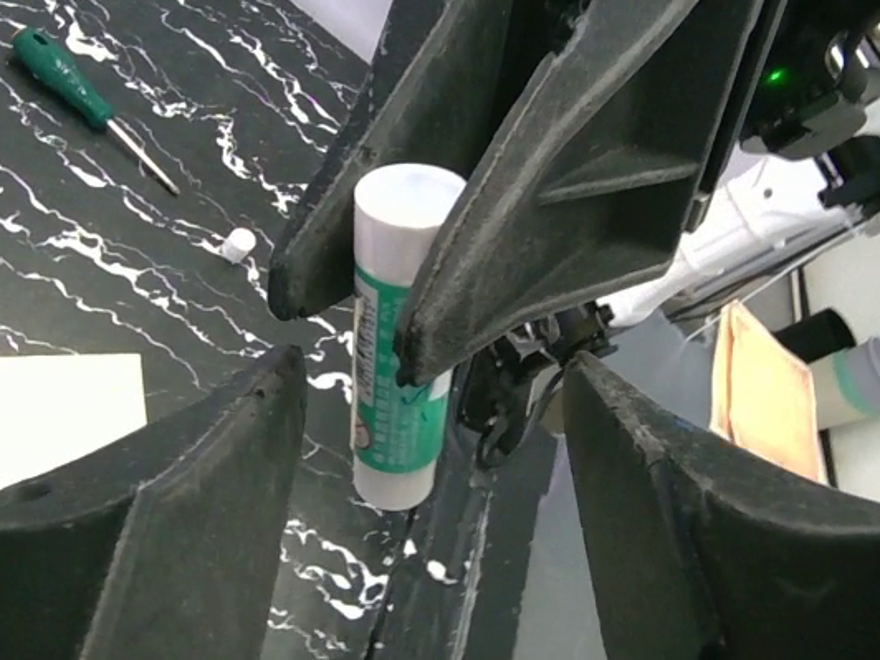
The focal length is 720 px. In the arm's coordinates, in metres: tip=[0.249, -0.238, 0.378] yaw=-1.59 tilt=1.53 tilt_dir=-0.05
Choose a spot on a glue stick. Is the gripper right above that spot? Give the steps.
Glue stick: pixel (409, 192)
Going straight down, the gripper lands at: (430, 354)
Offset right in the image ≈ -0.029 m
Offset up in the image ≈ 0.003 m
Image right, in the arm's axes = (cos(yaw), sin(yaw)) = (cos(-1.59), sin(-1.59)) = (-0.019, -1.000)
Image up, in the arm's axes = (-sin(yaw), cos(yaw)) = (1.000, -0.019)
Move = offset right × image right + offset up × image up = -0.029 × (-0.019, -1.000) + 0.003 × (1.000, -0.019) = (0.004, 0.029) m
Goal = tip + move = (0.249, -0.238) + (0.004, 0.029) = (0.253, -0.209) m
Distance to move = √(0.004² + 0.029²) = 0.029 m
Lined up (within 0.02 m)? 0.029 ≥ 0.02, so no
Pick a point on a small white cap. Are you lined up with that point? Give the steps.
Small white cap: pixel (237, 247)
Going straight down, the gripper lands at: (430, 354)
Offset right in the image ≈ 0.057 m (measured in the arm's xy plane; from this camera angle, the point appears left of the landing spot)
Offset up in the image ≈ 0.273 m
Image right, in the arm's axes = (cos(yaw), sin(yaw)) = (cos(-1.59), sin(-1.59)) = (-0.019, -1.000)
Image up, in the arm's axes = (-sin(yaw), cos(yaw)) = (1.000, -0.019)
Move = offset right × image right + offset up × image up = 0.057 × (-0.019, -1.000) + 0.273 × (1.000, -0.019) = (0.272, -0.062) m
Goal = tip + move = (0.249, -0.238) + (0.272, -0.062) = (0.521, -0.300) m
Distance to move = √(0.272² + (-0.062)²) = 0.279 m
Lined up (within 0.02 m)? 0.279 ≥ 0.02, so no
